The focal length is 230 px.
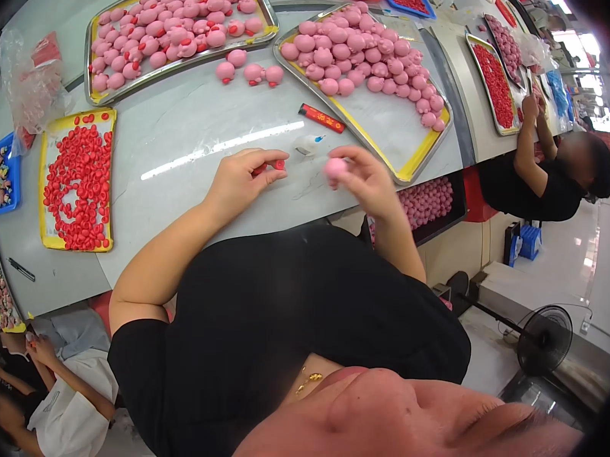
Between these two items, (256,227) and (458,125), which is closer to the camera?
(256,227)

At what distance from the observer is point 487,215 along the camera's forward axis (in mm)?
1017

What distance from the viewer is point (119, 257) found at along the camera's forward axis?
30.8 cm

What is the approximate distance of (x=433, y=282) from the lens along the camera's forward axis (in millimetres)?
1747

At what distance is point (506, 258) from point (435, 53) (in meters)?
2.826

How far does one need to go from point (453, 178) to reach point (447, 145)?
62.9cm

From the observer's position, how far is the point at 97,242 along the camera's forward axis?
28.3 centimetres

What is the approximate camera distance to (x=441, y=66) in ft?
1.344

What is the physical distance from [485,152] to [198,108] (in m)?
0.718

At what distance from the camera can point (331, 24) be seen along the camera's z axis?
27.8cm

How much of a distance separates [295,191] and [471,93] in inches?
23.50

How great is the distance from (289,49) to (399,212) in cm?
31.2

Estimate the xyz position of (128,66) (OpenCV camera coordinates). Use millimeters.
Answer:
(-272, -259, 220)

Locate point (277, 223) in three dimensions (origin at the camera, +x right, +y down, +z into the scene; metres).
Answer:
(-0.044, -0.007, 0.368)

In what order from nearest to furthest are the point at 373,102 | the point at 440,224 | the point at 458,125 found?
the point at 373,102 → the point at 458,125 → the point at 440,224

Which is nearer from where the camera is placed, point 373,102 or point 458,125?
point 373,102

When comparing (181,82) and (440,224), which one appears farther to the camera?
(440,224)

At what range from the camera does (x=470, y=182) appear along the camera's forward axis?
0.979 m

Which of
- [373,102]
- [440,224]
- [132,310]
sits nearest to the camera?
[132,310]

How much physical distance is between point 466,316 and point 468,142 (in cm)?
201.0

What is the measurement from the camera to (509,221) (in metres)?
1.840

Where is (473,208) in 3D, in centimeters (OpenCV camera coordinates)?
(89.2, -10.4, 100.0)

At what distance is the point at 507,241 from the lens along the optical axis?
1.972 metres
